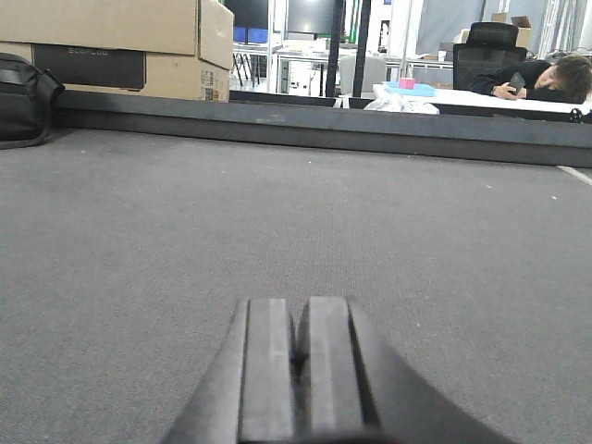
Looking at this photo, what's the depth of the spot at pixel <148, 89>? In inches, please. Estimated at 36.7 in.
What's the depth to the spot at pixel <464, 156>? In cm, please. The camera is 88.9 cm from the spot at pixel <464, 156>.
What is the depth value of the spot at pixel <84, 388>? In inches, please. Depth: 11.7 in.
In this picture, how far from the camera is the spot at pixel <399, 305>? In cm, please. Maybe 40.7 cm.
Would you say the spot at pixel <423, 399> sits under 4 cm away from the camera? No
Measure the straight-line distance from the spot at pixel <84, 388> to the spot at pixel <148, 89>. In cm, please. Roughly 74.7 cm.
